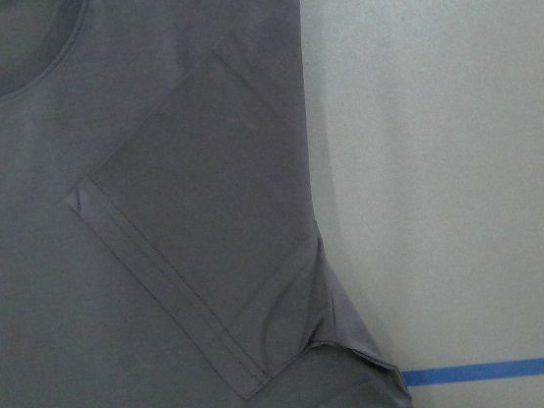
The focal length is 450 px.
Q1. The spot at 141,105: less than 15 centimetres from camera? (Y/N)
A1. N.

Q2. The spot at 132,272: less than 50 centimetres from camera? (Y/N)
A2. Y.

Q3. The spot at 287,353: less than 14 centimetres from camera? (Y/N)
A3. N.

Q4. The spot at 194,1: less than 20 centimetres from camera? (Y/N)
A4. N.

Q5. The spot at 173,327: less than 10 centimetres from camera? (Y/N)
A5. N.

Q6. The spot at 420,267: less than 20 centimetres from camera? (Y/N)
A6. N.

